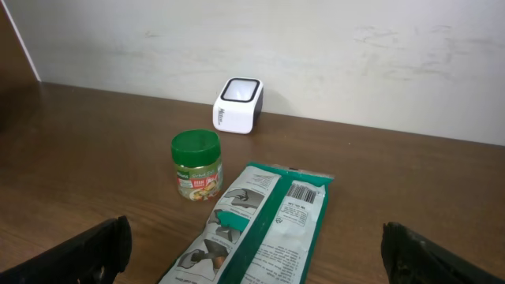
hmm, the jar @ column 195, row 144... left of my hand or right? Left.
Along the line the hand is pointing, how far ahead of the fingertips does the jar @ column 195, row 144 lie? 9.2 in.
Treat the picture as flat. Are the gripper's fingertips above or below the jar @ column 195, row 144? Below.
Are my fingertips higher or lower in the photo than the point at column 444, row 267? Higher.
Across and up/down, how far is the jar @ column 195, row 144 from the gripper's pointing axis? Left by 2.9 in; down by 2.9 in.
